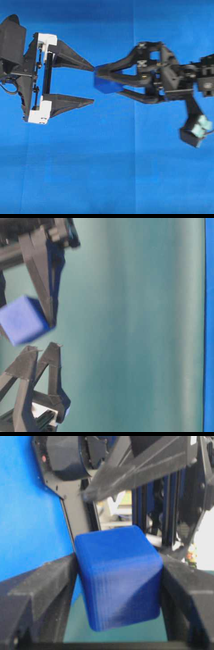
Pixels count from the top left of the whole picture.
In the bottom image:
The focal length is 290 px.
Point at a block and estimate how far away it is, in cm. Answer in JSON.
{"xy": [119, 574], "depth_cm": 13.2}
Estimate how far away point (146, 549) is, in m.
0.138
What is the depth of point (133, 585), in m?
0.135
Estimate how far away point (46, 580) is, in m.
0.106
